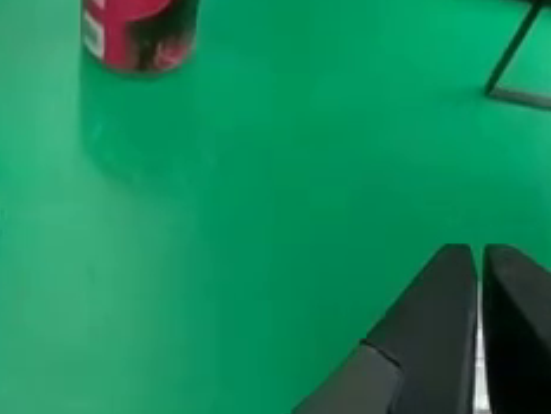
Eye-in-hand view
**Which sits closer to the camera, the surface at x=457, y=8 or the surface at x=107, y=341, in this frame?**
The surface at x=107, y=341

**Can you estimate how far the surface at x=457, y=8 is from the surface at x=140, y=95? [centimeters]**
25.4 centimeters

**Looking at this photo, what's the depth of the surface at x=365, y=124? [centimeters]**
49.0 centimeters

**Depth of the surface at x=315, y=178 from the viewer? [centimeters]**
46.0 centimeters

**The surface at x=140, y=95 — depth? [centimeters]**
47.0 centimeters

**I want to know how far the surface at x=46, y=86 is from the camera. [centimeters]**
46.3 centimeters

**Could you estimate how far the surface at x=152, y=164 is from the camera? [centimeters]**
44.6 centimeters

